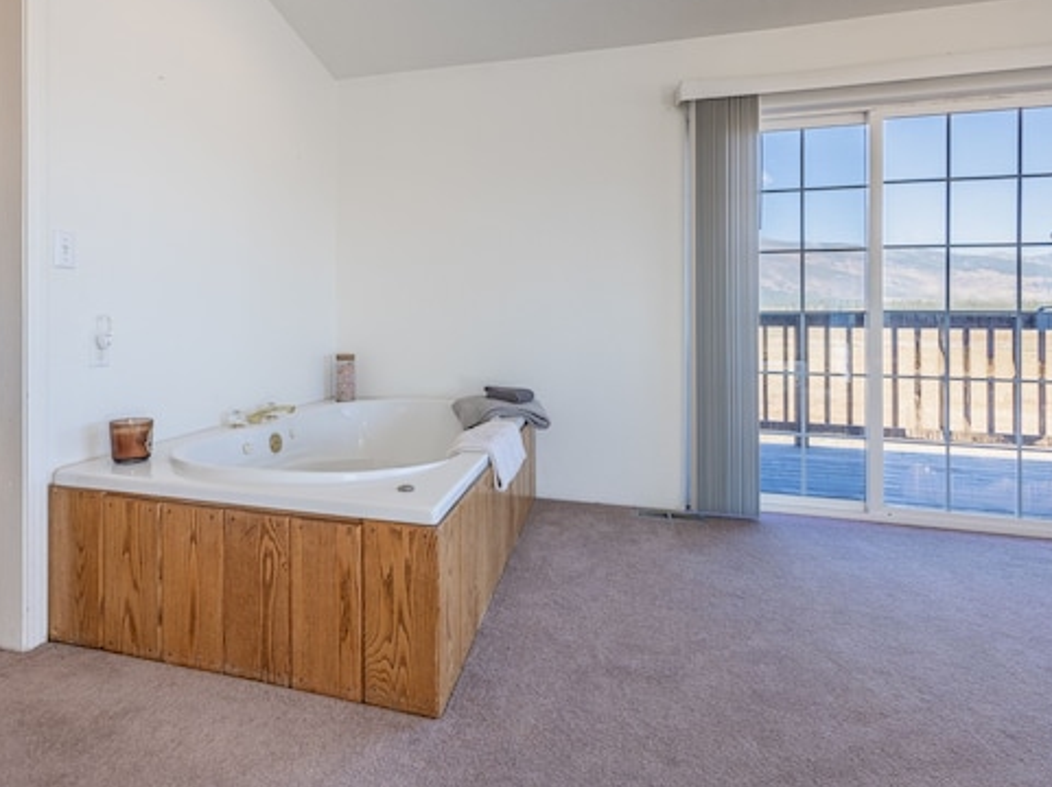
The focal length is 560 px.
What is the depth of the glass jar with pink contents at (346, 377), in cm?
312.3
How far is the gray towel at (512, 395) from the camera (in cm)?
274.0
